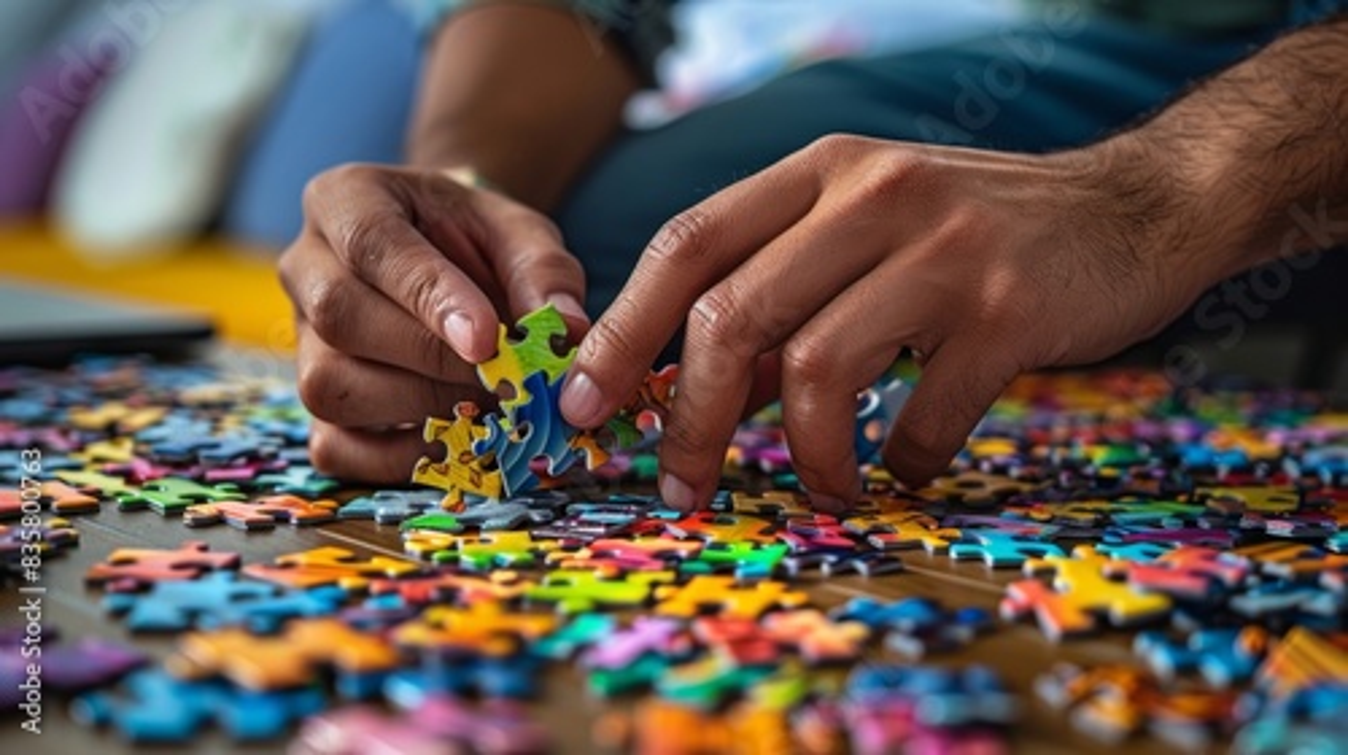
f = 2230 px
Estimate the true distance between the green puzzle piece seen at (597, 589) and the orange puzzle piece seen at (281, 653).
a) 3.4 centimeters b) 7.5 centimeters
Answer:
b) 7.5 centimeters
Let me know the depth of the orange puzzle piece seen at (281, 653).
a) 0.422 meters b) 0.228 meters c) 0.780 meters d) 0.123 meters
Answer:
a) 0.422 meters
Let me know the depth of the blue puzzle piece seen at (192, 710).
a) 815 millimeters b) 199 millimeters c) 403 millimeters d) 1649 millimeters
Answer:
c) 403 millimeters
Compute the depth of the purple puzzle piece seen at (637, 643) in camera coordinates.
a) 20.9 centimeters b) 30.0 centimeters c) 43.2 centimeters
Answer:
c) 43.2 centimeters
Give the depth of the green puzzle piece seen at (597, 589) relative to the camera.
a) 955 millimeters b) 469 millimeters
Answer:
b) 469 millimeters
